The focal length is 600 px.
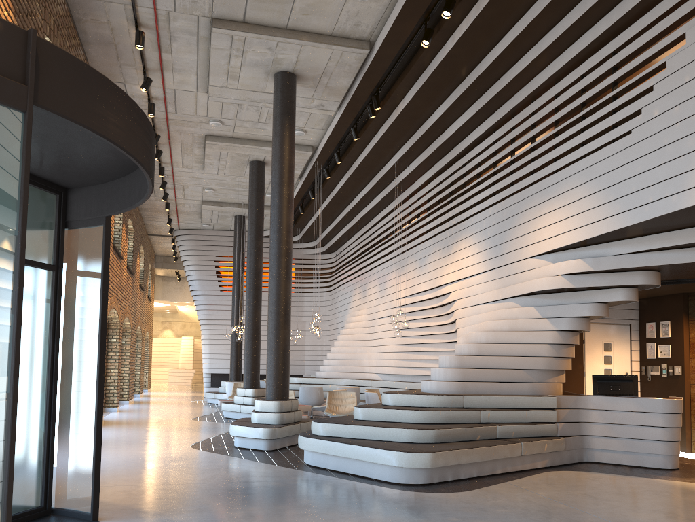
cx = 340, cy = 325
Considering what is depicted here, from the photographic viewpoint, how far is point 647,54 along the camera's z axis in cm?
656

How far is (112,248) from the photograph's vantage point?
13.4 m

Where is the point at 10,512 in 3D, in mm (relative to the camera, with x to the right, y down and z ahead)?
(-1436, 810, 2604)

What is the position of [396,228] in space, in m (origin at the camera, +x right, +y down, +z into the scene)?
(1.38, -2.43, 14.87)

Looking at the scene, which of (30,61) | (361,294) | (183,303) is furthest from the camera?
(183,303)

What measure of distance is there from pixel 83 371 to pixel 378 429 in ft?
11.6

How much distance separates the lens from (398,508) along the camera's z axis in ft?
17.5

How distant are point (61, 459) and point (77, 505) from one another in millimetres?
408

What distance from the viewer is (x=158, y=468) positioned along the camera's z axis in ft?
23.5

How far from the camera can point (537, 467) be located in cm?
760

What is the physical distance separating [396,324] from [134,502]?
764 centimetres

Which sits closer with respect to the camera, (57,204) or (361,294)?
(57,204)

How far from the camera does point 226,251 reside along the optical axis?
22062 mm

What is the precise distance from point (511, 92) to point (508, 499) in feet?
20.2

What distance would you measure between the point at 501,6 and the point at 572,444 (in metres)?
5.71

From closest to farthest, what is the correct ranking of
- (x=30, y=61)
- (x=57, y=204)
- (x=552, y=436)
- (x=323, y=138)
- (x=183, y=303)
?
(x=30, y=61) → (x=57, y=204) → (x=552, y=436) → (x=323, y=138) → (x=183, y=303)

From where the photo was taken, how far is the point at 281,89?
9682mm

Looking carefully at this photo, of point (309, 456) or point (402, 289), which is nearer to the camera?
point (309, 456)

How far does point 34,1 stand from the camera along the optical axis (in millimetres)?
6688

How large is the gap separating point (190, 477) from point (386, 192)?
31.5ft

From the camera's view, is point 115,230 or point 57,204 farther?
point 115,230

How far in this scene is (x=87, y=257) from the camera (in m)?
5.00

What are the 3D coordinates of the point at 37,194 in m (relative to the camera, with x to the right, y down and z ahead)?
(-2.44, -1.05, 4.81)
